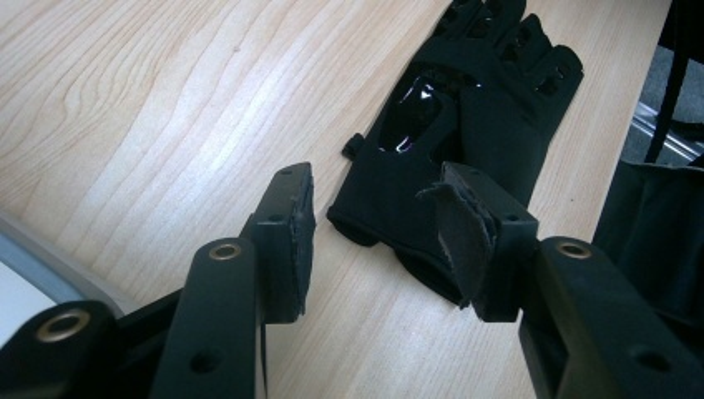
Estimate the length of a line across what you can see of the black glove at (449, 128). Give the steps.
Real span ≈ 9.3 cm
Endpoints: (392, 93), (535, 180)
Span in the image = √((535 − 392)² + (180 − 93)²) = 167 px
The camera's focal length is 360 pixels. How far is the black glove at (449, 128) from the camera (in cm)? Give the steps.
Depth = focal length × real span ÷ span in the image = 360 × 9.3 ÷ 167 = 20.0 cm
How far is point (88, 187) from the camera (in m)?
0.175
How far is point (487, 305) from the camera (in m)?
0.085
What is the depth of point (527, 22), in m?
0.230
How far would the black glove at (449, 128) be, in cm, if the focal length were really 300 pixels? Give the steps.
Depth = focal length × real span ÷ span in the image = 300 × 9.3 ÷ 167 = 16.7 cm
